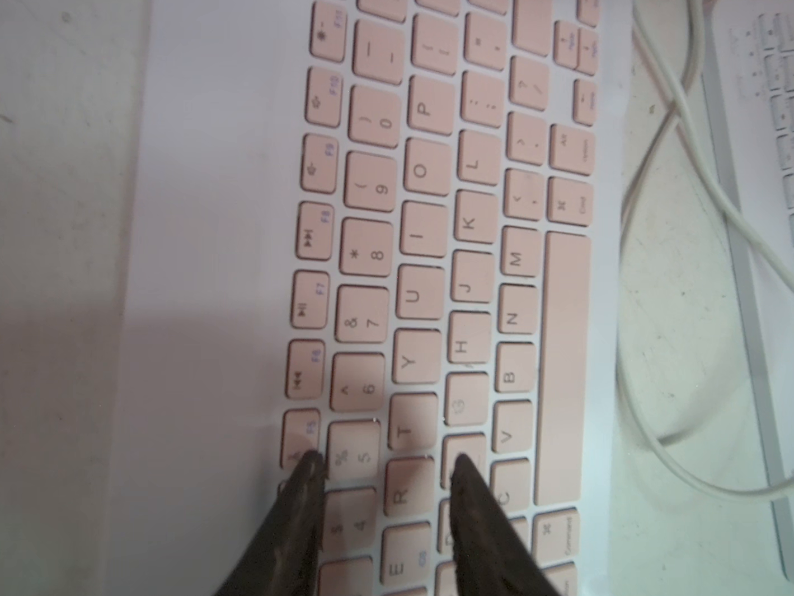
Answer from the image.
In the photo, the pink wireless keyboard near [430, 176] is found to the right of the gripper.
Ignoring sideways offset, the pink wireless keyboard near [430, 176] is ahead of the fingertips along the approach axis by 3.9 centimetres.
